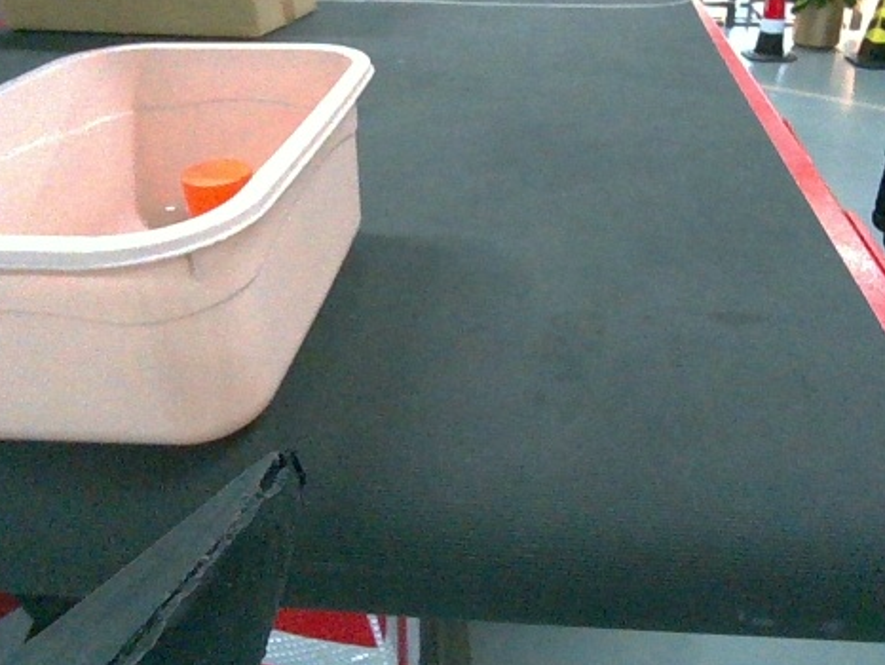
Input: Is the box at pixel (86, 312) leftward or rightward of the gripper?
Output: left
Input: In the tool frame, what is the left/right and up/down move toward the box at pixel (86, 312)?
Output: Shift 0.217 metres left and 0.109 metres down.
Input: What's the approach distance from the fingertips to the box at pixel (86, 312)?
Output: 0.221 metres from the fingertips.
